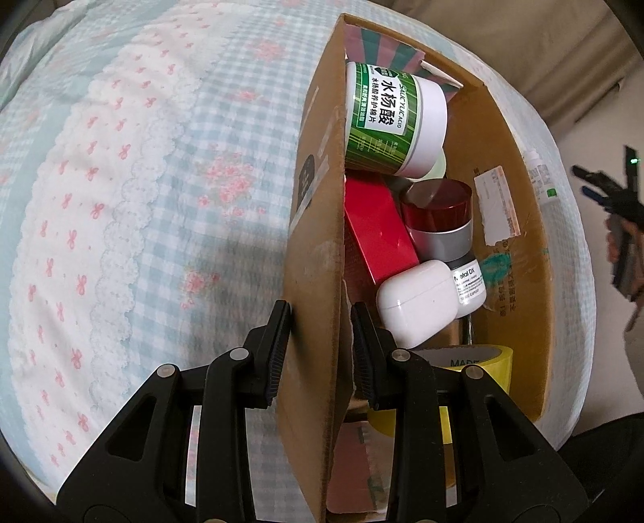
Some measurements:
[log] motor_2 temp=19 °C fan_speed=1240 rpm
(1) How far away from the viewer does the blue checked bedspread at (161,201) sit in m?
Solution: 0.150 m
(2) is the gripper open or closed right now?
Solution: the gripper is open.
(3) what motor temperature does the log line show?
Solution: the log shows a motor temperature of 19 °C.
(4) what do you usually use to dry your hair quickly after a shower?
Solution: a hair dryer
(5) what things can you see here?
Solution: cardboard box, jars, red box, white case, yellow tape roll, checked bedding, black gripper
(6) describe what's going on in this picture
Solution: a black gripper is reaching toward an open cardboard box full of jars and small items, sitting on blue and white checked bedding with pink flowers.
